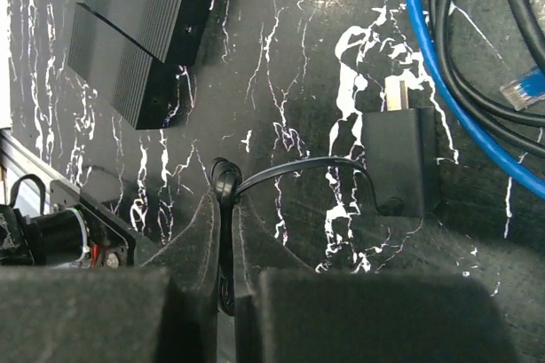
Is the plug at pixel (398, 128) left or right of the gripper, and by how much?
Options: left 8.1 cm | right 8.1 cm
right 8.1 cm
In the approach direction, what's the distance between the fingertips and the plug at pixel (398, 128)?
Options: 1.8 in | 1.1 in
1.8 in
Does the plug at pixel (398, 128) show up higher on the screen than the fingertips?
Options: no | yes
yes
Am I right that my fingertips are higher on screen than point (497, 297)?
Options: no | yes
yes
